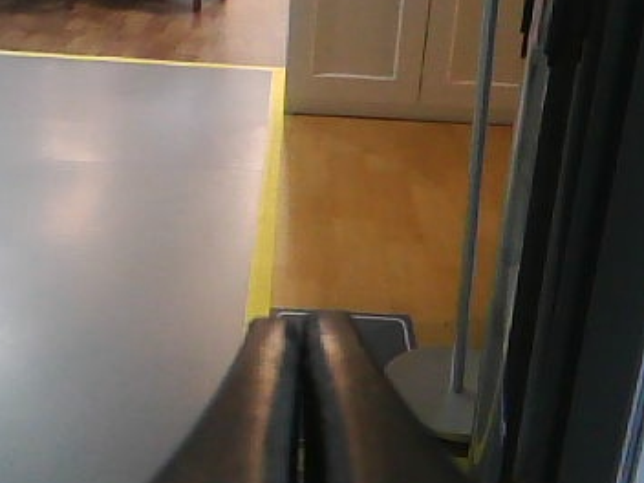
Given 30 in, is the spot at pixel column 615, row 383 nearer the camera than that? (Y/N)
Y

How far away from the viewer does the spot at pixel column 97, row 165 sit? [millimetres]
roughly 2703 mm

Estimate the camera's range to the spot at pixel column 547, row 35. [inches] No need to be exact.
roughly 40 in

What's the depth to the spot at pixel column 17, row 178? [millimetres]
roughly 2578 mm

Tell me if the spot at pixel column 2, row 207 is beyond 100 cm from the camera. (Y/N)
Y

